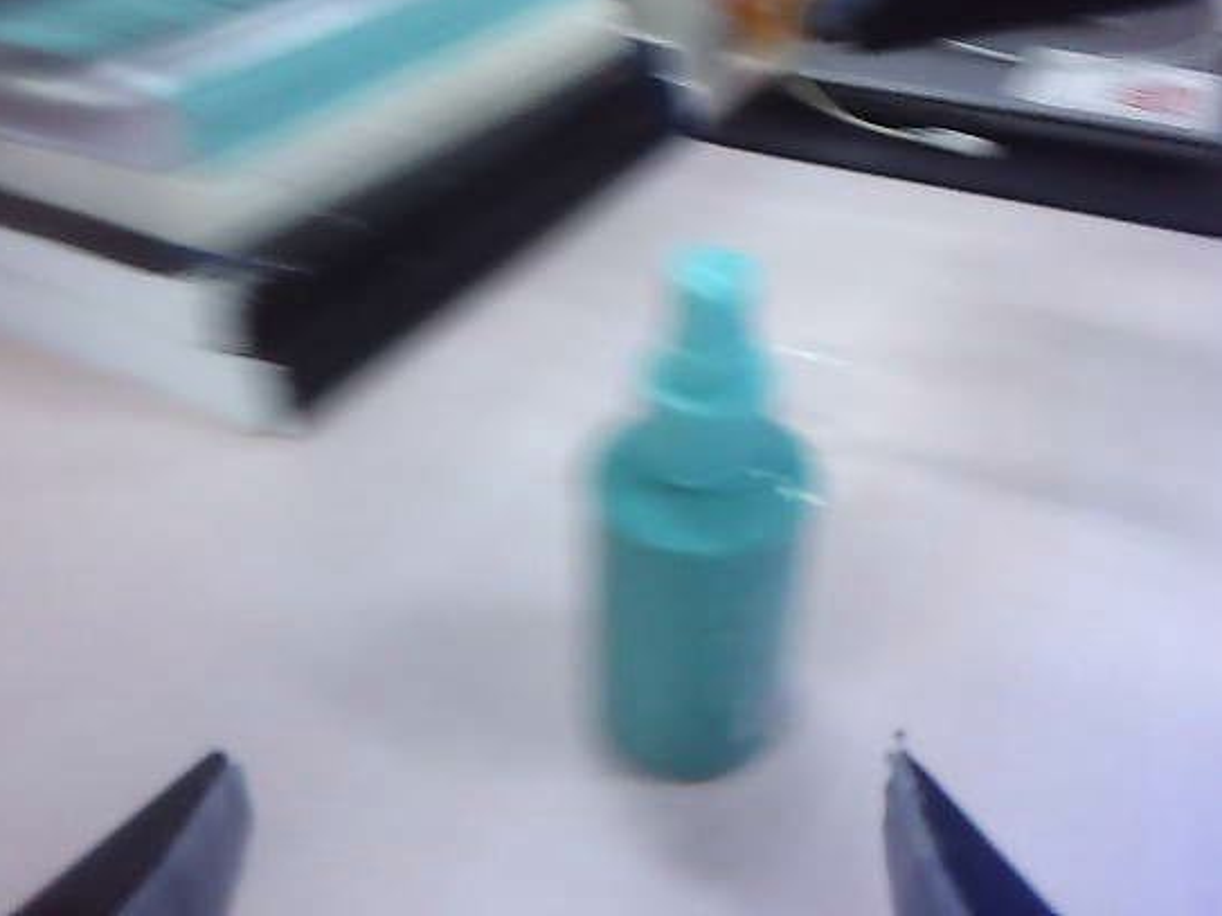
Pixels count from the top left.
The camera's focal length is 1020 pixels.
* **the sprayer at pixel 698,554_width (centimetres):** 3.8
